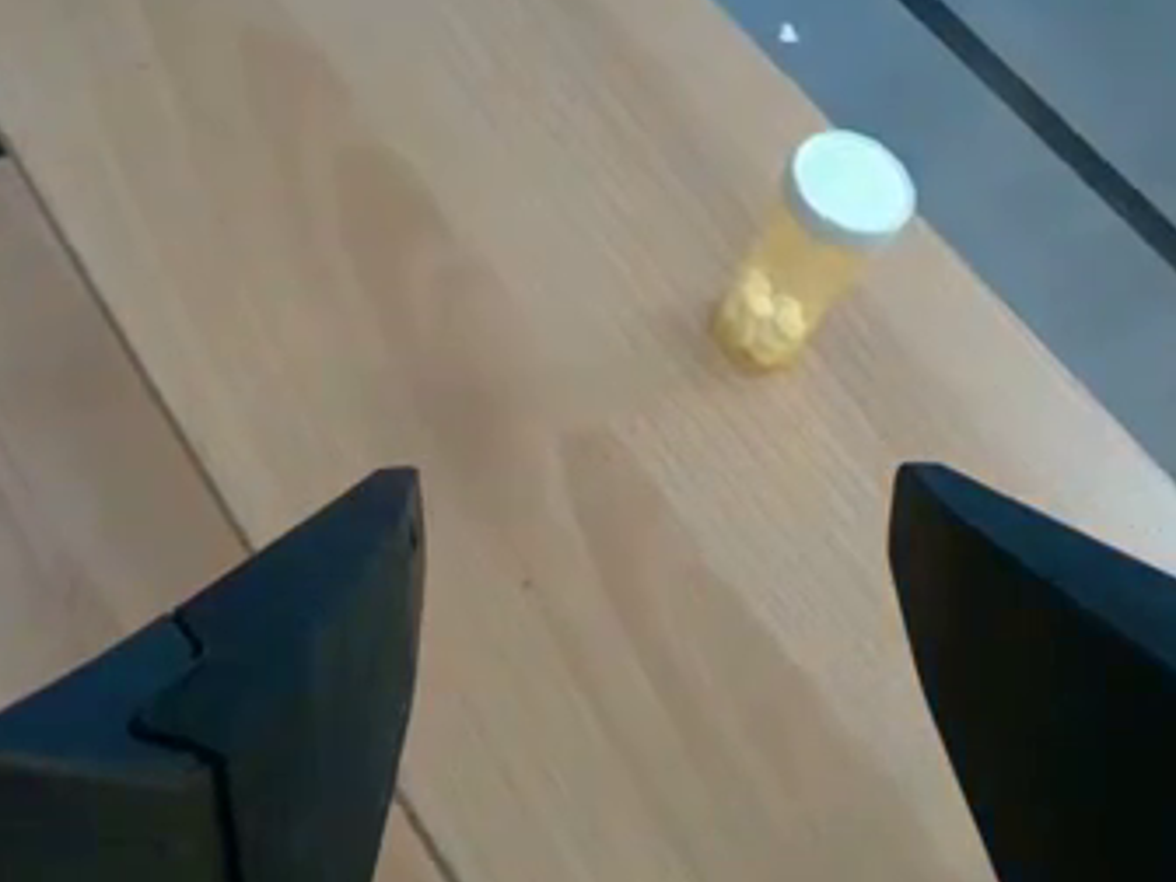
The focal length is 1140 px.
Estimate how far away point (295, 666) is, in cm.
6.9
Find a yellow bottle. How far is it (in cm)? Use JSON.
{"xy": [799, 246], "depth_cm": 24.0}
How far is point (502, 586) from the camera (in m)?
0.237
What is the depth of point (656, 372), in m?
0.275
